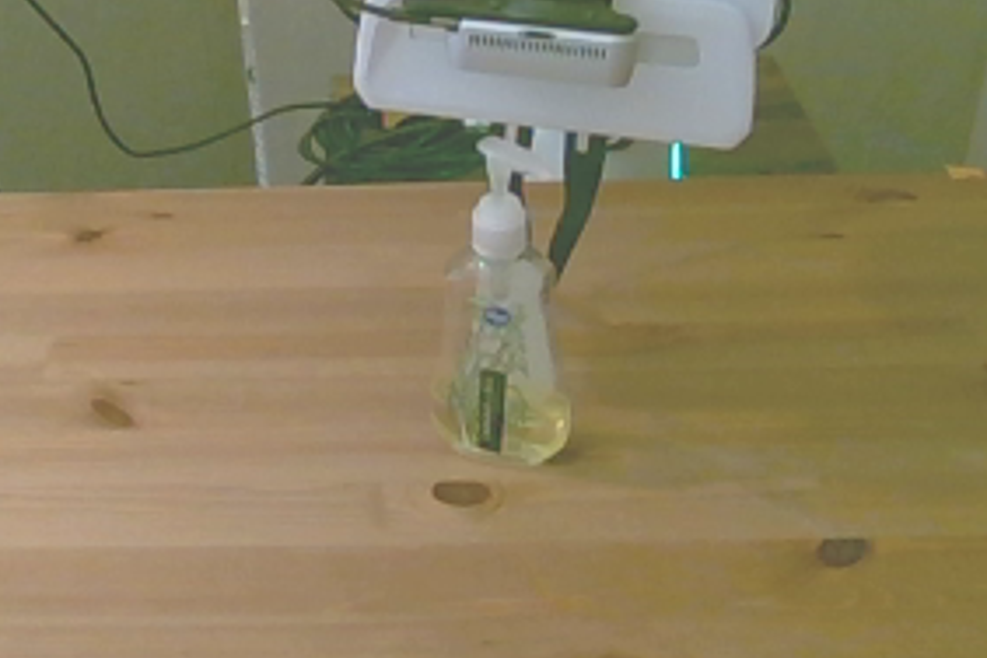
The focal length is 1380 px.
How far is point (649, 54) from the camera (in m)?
0.658
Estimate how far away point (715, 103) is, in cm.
65.7
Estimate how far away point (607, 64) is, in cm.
66.3
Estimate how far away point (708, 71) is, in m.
0.652
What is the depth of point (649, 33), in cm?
65.4
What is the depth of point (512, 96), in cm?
68.1
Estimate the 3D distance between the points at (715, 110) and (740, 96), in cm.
1.3
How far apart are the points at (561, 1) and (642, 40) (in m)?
0.044
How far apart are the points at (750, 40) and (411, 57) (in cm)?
16.3
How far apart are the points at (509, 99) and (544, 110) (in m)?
0.018
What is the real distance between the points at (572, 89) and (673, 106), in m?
0.049
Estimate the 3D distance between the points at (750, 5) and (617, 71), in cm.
6.8
